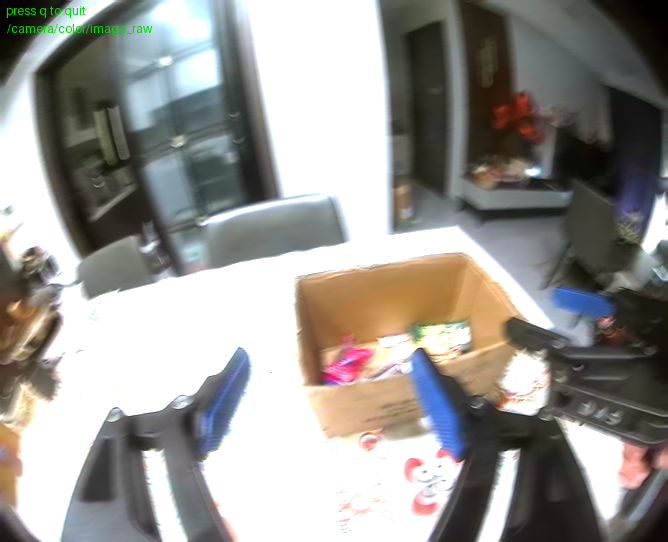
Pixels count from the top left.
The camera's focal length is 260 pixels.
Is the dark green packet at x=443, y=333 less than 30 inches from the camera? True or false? true
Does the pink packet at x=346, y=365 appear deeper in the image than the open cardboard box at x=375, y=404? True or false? true
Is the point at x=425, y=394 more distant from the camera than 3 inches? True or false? true
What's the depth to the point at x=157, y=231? 52.4 inches
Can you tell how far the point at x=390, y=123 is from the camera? 118.7 inches
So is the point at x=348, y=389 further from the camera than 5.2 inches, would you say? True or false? true
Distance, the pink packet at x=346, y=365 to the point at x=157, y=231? 61.6 inches
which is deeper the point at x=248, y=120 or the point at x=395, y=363 the point at x=248, y=120
